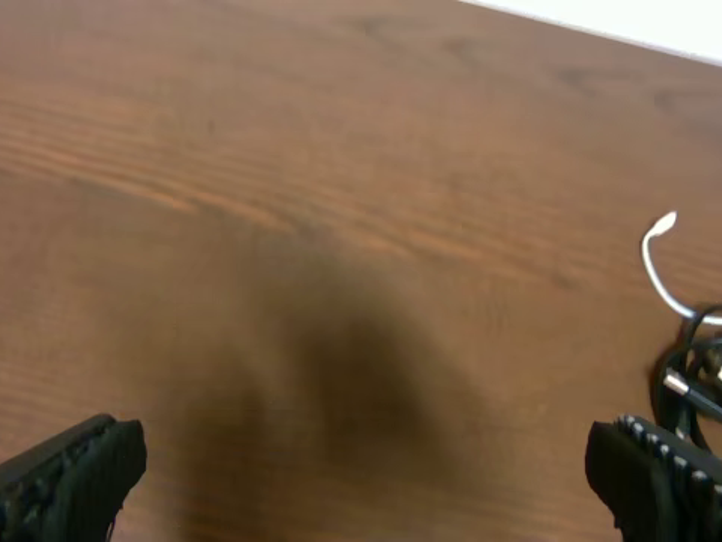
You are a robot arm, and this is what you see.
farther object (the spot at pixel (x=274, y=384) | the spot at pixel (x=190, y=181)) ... The spot at pixel (x=190, y=181).
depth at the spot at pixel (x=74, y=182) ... 0.29 m.
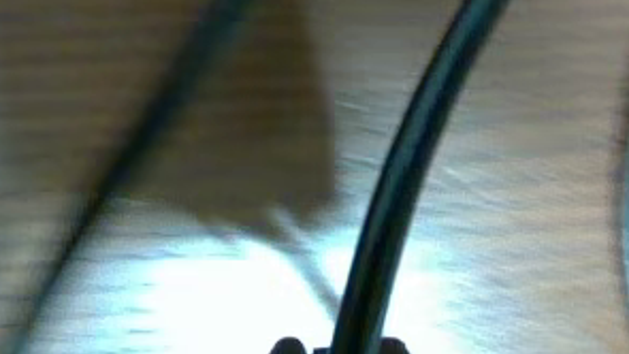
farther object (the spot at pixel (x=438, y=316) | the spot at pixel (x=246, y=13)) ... The spot at pixel (x=438, y=316).
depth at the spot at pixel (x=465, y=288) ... 0.13 m.
